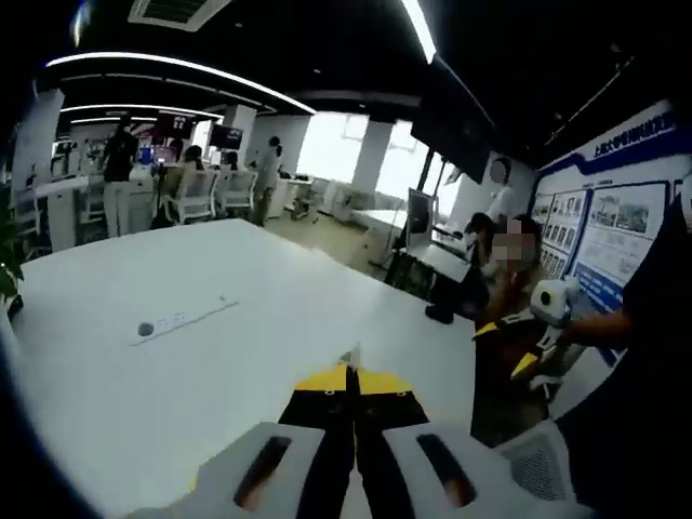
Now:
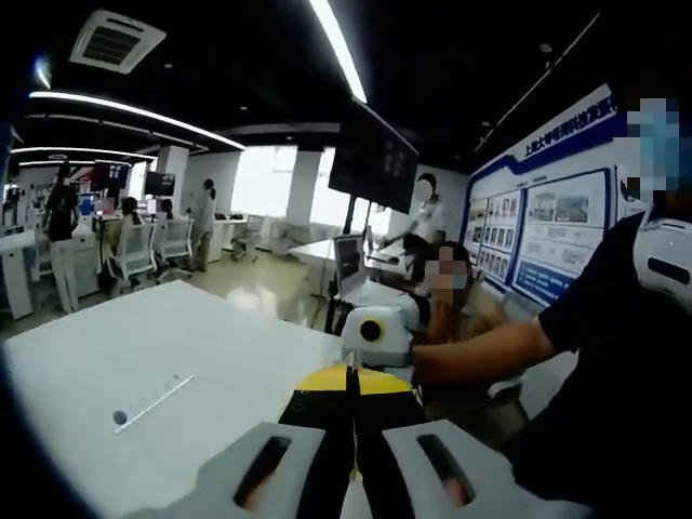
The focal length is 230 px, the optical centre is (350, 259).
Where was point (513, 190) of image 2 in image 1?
[579, 190]
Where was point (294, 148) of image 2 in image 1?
[366, 117]
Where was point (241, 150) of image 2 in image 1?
[311, 114]
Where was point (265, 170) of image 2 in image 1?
[334, 136]
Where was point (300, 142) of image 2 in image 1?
[372, 111]
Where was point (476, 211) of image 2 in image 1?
[540, 206]
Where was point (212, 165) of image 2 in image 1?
[280, 127]
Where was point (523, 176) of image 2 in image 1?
[590, 177]
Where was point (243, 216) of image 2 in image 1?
[309, 178]
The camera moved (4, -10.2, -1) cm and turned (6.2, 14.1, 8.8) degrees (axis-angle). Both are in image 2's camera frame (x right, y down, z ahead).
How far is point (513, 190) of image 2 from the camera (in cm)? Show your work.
Same point in image 1: (579, 190)
Lens distortion: too large to triangulate
Depth by eye ~ 216.7 cm
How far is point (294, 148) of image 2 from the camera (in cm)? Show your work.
Same point in image 1: (366, 117)
Lens distortion: too large to triangulate
Depth by eye ~ 487.2 cm
